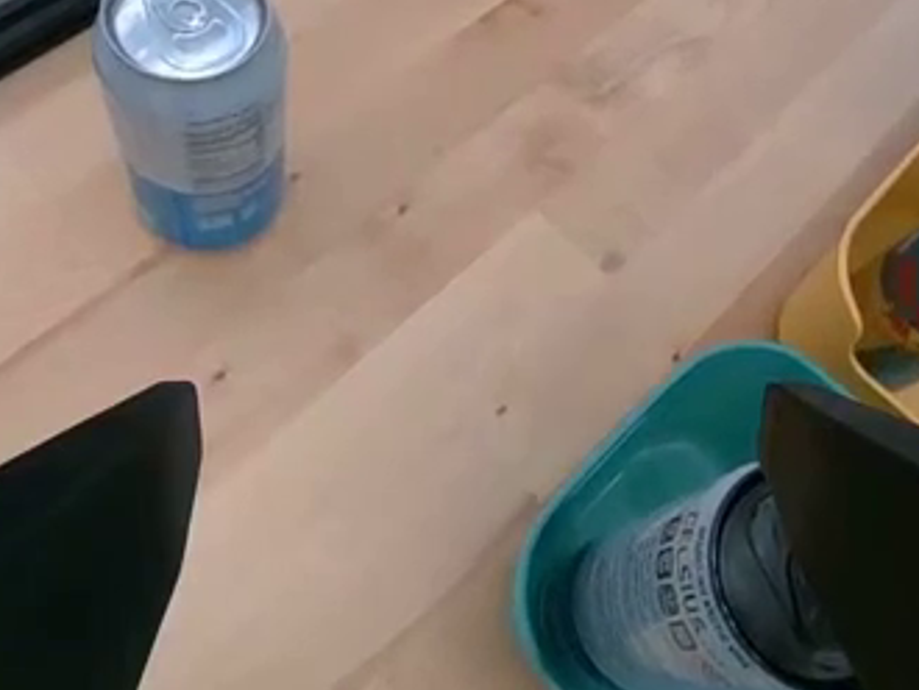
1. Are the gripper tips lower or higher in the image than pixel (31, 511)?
higher
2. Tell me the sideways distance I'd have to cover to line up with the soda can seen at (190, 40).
left by 3 inches
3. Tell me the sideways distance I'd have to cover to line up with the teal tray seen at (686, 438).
right by 4 inches
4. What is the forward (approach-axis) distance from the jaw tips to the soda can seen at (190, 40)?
8 inches
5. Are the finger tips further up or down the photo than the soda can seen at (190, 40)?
down
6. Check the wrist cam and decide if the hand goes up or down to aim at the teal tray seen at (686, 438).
down
